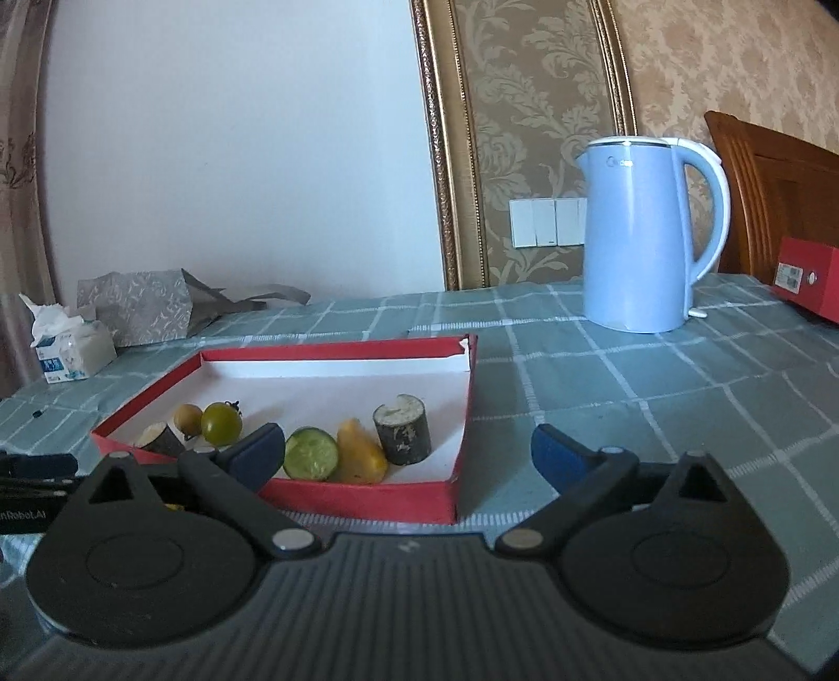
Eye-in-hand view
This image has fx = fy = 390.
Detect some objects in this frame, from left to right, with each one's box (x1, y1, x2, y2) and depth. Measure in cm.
- gray patterned bag: [77, 269, 310, 347], 56.8 cm
- red cardboard box: [92, 336, 477, 524], 37.5 cm
- yellow fruit: [173, 403, 203, 438], 29.8 cm
- green tomato: [201, 402, 243, 447], 28.3 cm
- green cucumber piece: [283, 427, 339, 481], 21.1 cm
- yellow fruit: [330, 419, 388, 484], 23.0 cm
- white wall switch: [509, 199, 537, 248], 69.5 cm
- white wall switch: [532, 199, 557, 247], 67.6 cm
- white wall switch: [555, 197, 587, 246], 67.3 cm
- blue electric kettle: [577, 136, 730, 333], 39.8 cm

